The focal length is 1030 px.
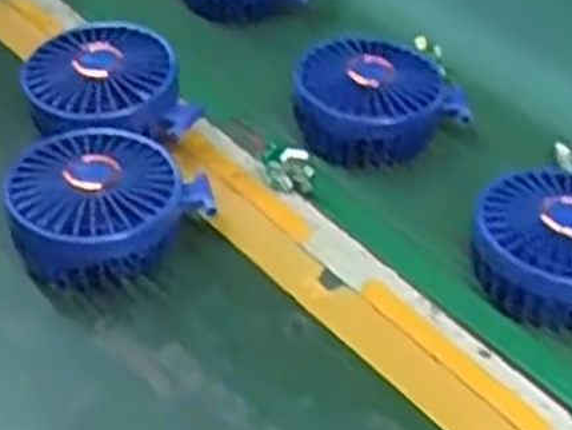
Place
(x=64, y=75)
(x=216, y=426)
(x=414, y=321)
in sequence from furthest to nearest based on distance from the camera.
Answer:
(x=64, y=75)
(x=414, y=321)
(x=216, y=426)

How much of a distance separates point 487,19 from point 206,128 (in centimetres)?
45.6

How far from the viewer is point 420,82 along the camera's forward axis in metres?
0.597

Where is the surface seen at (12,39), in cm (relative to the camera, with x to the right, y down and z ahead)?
(-17.1, -11.0, 63.8)

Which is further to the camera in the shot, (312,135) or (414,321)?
(312,135)

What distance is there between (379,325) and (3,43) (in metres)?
0.304

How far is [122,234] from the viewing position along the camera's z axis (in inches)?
19.17

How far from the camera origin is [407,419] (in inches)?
17.99

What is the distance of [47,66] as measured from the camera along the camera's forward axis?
566mm

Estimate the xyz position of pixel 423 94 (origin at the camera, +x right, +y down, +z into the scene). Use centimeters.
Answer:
(7.7, -6.8, 58.8)

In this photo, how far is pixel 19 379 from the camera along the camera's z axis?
0.466m

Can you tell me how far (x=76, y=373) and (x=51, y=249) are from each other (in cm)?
6.7

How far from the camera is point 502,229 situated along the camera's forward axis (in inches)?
20.44

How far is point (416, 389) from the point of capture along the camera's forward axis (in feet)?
1.539

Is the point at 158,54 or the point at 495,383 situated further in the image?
the point at 158,54

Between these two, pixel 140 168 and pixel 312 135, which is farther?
pixel 312 135

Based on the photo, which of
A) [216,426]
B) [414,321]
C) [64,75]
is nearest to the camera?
[216,426]

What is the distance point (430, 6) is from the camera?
95.9cm

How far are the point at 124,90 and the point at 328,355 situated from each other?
7.44 inches

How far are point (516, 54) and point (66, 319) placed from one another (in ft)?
1.919

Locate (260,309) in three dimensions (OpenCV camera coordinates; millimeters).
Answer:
(-12, 46, 502)

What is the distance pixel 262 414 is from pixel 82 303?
4.22 inches

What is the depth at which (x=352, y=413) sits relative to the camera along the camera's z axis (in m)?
0.458
